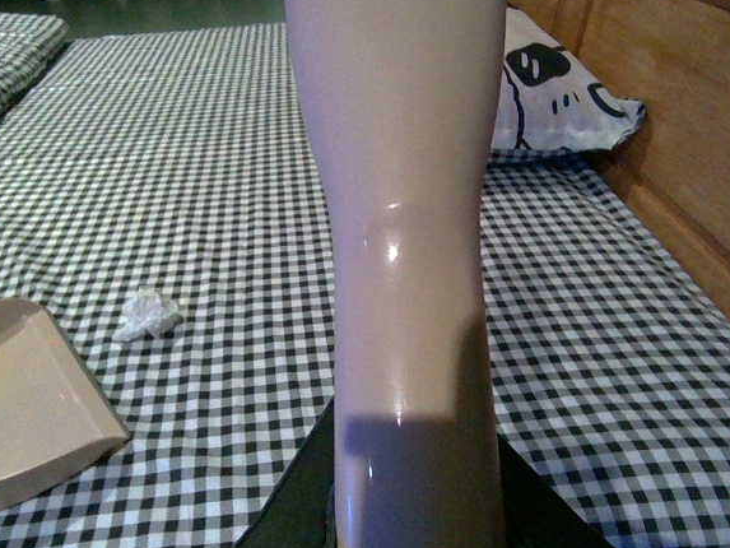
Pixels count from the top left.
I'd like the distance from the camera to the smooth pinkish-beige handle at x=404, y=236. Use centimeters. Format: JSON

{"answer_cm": 7.6}

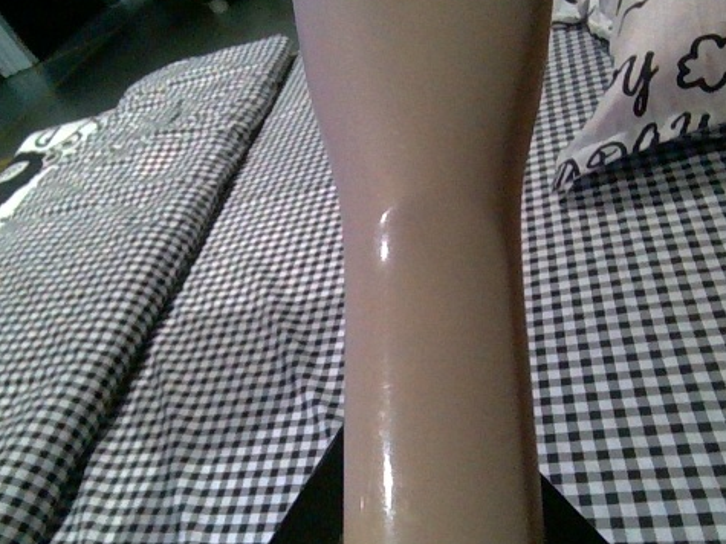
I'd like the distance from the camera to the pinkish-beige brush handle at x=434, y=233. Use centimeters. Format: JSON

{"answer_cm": 7.5}

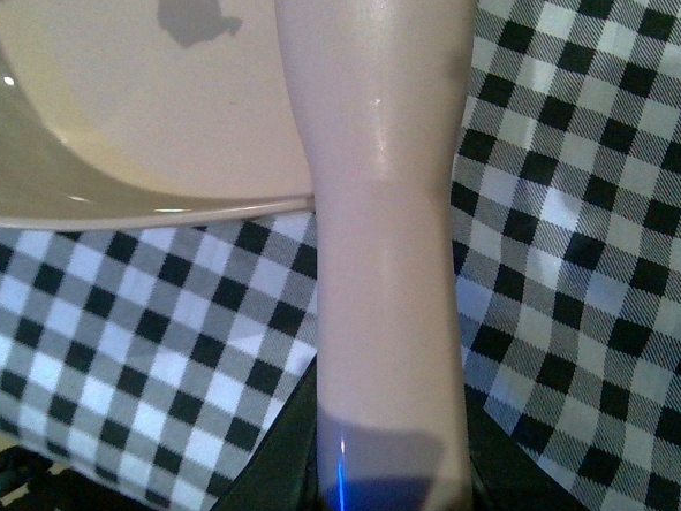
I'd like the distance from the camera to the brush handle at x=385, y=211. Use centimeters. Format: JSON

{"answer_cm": 7.3}

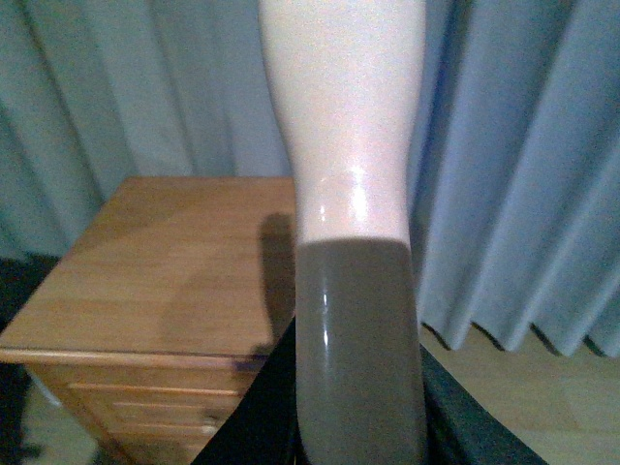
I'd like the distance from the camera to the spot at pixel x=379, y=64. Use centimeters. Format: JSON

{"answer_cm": 8.2}

